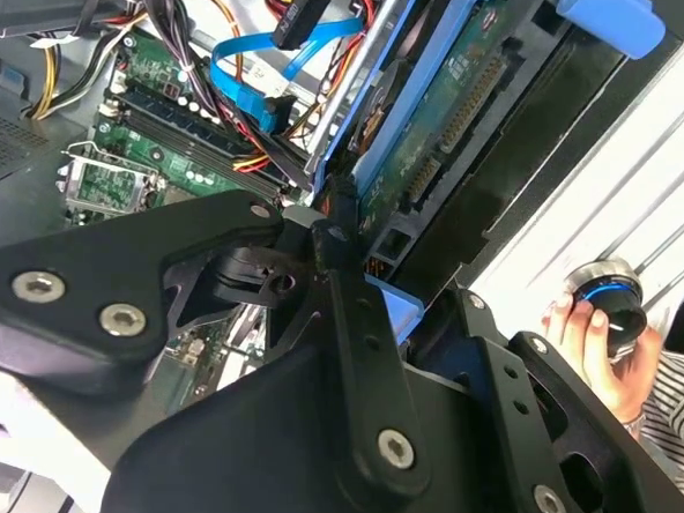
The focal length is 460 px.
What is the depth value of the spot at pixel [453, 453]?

The camera is 7.5 cm from the spot at pixel [453, 453].

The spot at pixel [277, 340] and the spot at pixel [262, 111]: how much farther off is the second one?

The spot at pixel [262, 111] is farther by 7.2 cm.

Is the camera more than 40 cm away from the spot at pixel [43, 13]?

No

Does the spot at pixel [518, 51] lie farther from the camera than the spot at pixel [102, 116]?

No

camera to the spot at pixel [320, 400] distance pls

Roughly 7.3 cm from the viewpoint.

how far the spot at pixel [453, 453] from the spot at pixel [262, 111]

The distance is about 14.6 cm.

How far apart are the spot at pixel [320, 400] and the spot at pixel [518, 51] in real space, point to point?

I'd say 7.7 cm.

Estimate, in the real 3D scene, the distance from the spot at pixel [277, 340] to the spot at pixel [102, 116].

That's roughly 32.8 cm.

